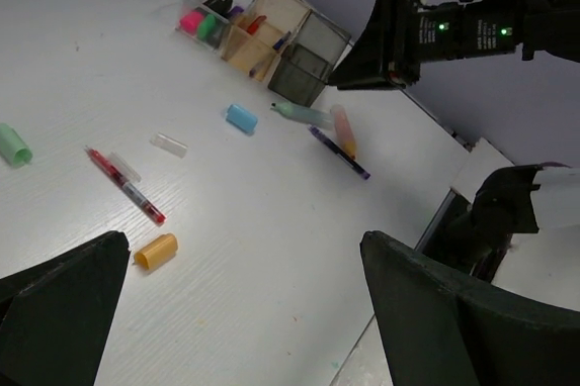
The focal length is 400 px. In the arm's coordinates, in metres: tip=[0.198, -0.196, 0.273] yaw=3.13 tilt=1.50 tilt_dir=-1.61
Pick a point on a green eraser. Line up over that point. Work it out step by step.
Green eraser: pixel (7, 141)
Spot straight below the gripper: (151, 370)
Gap right in the picture: about -0.173 m
Gap up in the picture: about 0.194 m
Picture right, in the arm's axes = (cos(yaw), sin(yaw)) = (cos(3.13), sin(3.13)) = (-1.000, 0.012)
Picture up, in the arm's axes = (-sin(yaw), cos(yaw)) = (-0.012, -1.000)
Move = gap right * picture right + gap up * picture up = -0.173 * (-1.000, 0.012) + 0.194 * (-0.012, -1.000) = (0.171, -0.196) m
Target = tip + move = (0.198, -0.196) + (0.171, -0.196) = (0.369, -0.392) m
Length of the move = sqrt(0.171^2 + (-0.196)^2) = 0.260 m
Already lined up (within 0.02 m)? 0.260 >= 0.02, so no
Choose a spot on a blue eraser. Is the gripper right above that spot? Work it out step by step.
Blue eraser: pixel (239, 116)
Spot straight below the gripper: (151, 370)
Gap right in the picture: about 0.067 m
Gap up in the picture: about 0.319 m
Picture right, in the arm's axes = (cos(yaw), sin(yaw)) = (cos(3.13), sin(3.13)) = (-1.000, 0.012)
Picture up, in the arm's axes = (-sin(yaw), cos(yaw)) = (-0.012, -1.000)
Move = gap right * picture right + gap up * picture up = 0.067 * (-1.000, 0.012) + 0.319 * (-0.012, -1.000) = (-0.071, -0.318) m
Target = tip + move = (0.198, -0.196) + (-0.071, -0.318) = (0.127, -0.514) m
Length of the move = sqrt((-0.071)^2 + (-0.318)^2) = 0.326 m
Lined up (within 0.02 m)? 0.326 >= 0.02, so no
